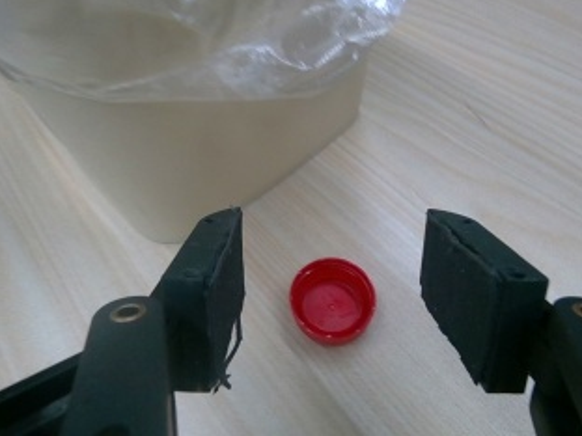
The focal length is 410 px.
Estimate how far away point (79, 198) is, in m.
0.198
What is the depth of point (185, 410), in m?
0.143
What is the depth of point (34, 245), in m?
0.184
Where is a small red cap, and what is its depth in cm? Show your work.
Pixel: (332, 291)
Opposite edges: (313, 262), (351, 338)
Apparent size = sqrt((351 - 313)^2 + (338 - 262)^2) = 85 px
True size: about 3.3 cm
Distance from the camera = focal length * true size / apparent size = 410 * 3.3 / 85 = 15.9 cm
